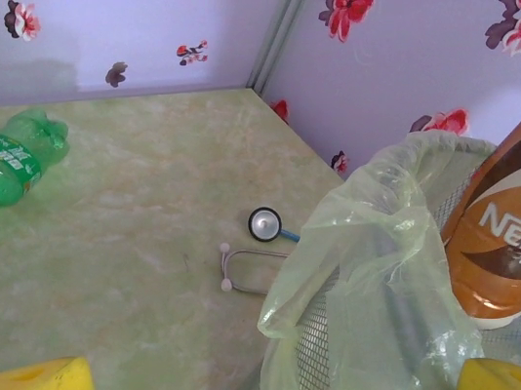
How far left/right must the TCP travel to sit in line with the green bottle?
left: 25.4 cm
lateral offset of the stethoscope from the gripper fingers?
left: 1.6 cm
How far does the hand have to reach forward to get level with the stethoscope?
approximately 37.9 cm
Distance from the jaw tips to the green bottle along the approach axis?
approximately 26.7 cm
